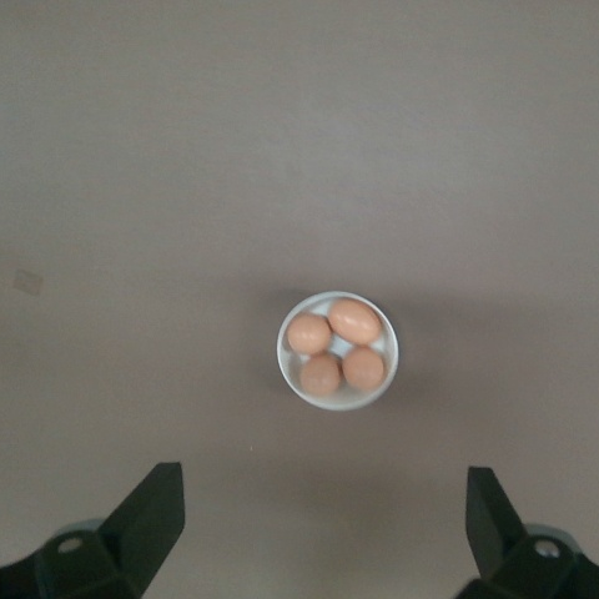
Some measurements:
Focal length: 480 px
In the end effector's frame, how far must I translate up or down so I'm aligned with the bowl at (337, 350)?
Down: 3.1 cm
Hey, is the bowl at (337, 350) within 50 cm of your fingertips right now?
Yes
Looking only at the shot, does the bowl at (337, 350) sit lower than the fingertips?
No
